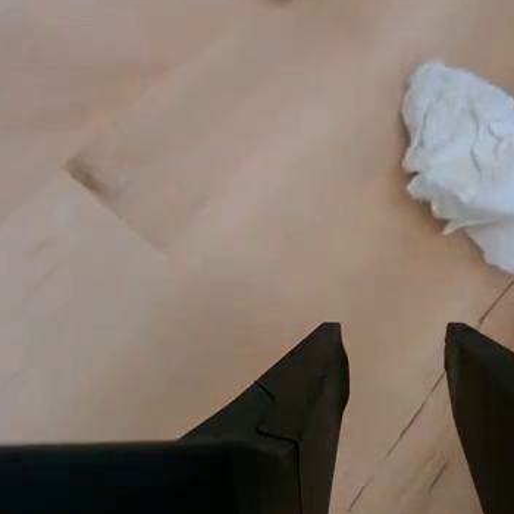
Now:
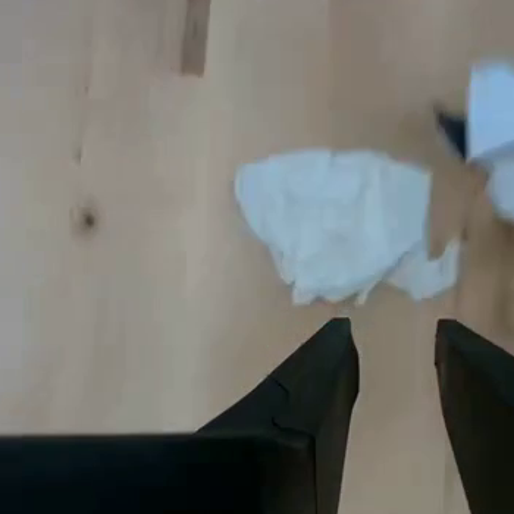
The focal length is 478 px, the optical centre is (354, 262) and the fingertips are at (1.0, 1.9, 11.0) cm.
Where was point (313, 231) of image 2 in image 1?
[463, 145]
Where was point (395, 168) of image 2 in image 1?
out of view
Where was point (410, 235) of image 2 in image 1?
out of view
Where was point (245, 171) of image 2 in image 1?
[437, 65]
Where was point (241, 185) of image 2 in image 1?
[427, 72]
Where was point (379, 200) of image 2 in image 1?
out of view
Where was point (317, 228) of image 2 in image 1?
[468, 146]
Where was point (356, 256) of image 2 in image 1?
[485, 188]
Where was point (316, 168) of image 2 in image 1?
[500, 104]
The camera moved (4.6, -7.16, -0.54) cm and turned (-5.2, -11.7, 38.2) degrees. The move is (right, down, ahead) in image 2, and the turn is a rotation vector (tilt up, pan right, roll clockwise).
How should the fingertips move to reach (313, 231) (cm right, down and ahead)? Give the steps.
In image 1: (463, 145)
Lens distortion: small
Corrected for the turn = (463, 145) rotated by (5.2, 11.7, -38.2) degrees = (448, 14)
Parallax in y = 14 - 231 = -217 px
Pixels from centre = 14 - 262 = -248 px
Depth = (focal length * move down - pixels from centre * move ahead) / parallax = (478 * (-7.16) - (-248) * (-0.54)) / (-217) = (-3422.48 - 133.92) / (-217) = -3556.4 / (-217) = 16.4 cm
Right of the camera = (x - centre x) * depth / focal length = (313 - 354) * 16.4 / 478 = -1.4 cm
Down from the camera = (y - centre y) * depth / focal length = (231 - 262) * 16.4 / 478 = -1.1 cm
From the fingertips = (right, down, depth) - fingertips = (-1.4, -1.1, 16.4) - (1.0, 1.9, 11.0) = (-2.4, -3.0, 5.4) cm
Would closing now pinch that exact spot? no
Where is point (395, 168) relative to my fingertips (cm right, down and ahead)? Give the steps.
In image 1: out of view, so can't triangulate
Estimated depth ~ 16.1 cm
Right of the camera = (x - centre x) * depth / focal length = (395 - 354) * 16.1 / 478 = 1.4 cm
Down from the camera = (y - centre y) * depth / focal length = (168 - 262) * 16.1 / 478 = -3.2 cm
From the fingertips = (right, down, depth) - fingertips = (1.4, -3.2, 16.1) - (1.0, 1.9, 11.0) = (0.4, -5.1, 5.1) cm
Would closing now pinch that exact spot? no
